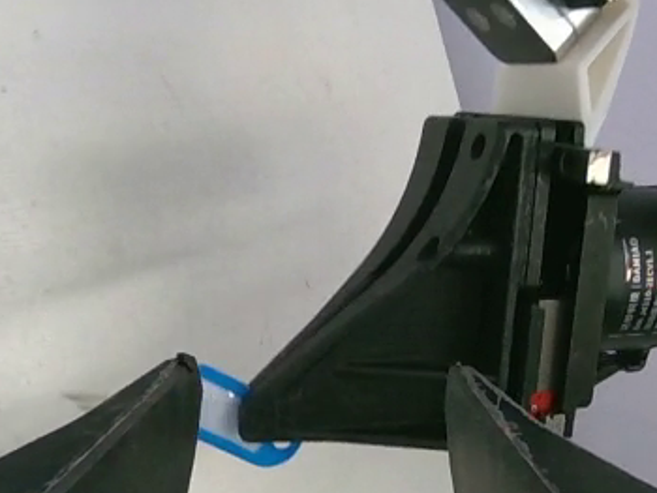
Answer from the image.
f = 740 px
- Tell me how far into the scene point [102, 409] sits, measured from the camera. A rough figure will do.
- ~114 millimeters
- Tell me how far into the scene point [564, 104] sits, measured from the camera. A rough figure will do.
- ~221 millimeters
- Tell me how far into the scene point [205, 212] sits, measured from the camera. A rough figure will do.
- ~446 millimeters
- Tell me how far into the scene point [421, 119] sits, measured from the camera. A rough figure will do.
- ~694 millimeters
